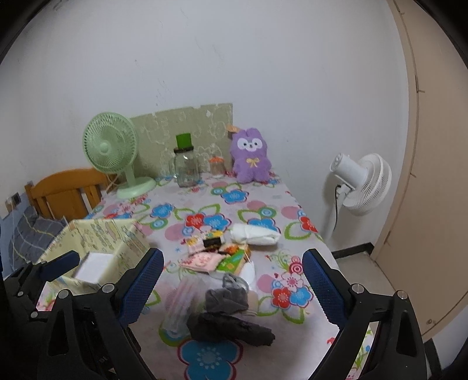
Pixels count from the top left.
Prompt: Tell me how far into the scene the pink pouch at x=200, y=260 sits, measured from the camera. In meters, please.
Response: 0.296 meters

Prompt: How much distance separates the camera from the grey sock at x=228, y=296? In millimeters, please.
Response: 201 millimeters

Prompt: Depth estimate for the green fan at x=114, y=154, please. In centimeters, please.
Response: 47.0 centimeters

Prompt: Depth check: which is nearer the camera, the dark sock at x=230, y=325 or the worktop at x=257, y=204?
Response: the dark sock

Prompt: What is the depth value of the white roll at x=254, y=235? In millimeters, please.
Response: 301 millimeters

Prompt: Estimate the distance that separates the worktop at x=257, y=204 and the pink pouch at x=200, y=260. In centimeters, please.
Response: 25.2 centimeters

